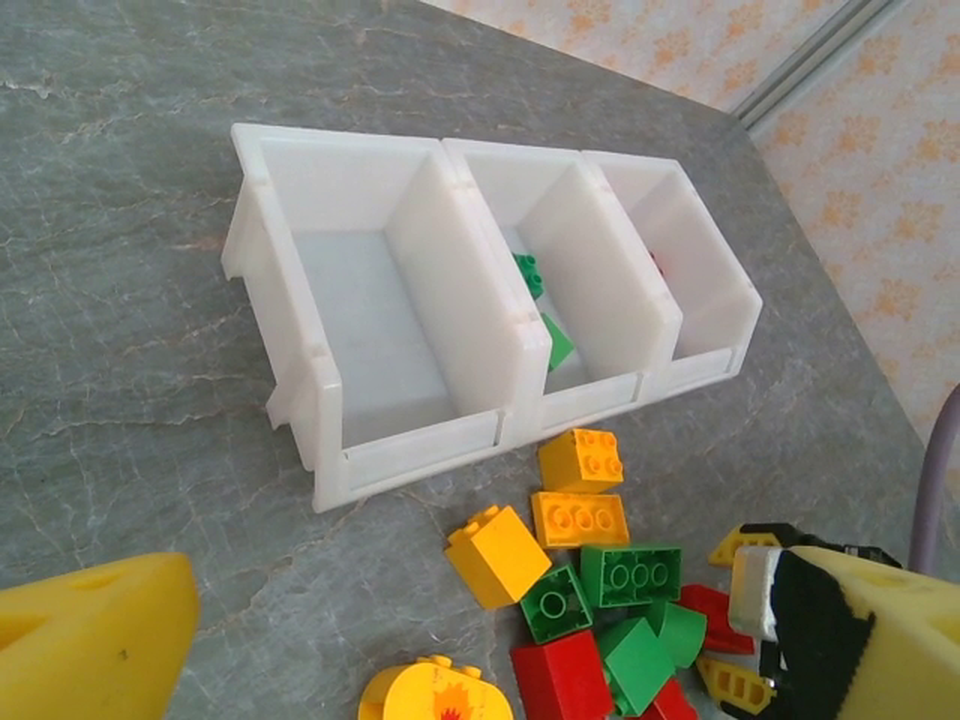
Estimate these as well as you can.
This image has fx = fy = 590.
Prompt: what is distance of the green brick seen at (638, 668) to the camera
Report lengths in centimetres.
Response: 30.4 centimetres

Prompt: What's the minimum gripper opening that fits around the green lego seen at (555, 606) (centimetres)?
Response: 3.3 centimetres

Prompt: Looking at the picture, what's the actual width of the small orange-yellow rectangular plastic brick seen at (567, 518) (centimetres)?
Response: 3.1 centimetres

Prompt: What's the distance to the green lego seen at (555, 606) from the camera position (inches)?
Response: 12.1 inches

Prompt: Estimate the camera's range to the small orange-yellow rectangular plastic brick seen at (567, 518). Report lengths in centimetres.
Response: 34.9 centimetres

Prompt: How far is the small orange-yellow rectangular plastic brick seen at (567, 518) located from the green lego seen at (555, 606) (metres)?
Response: 0.056 metres

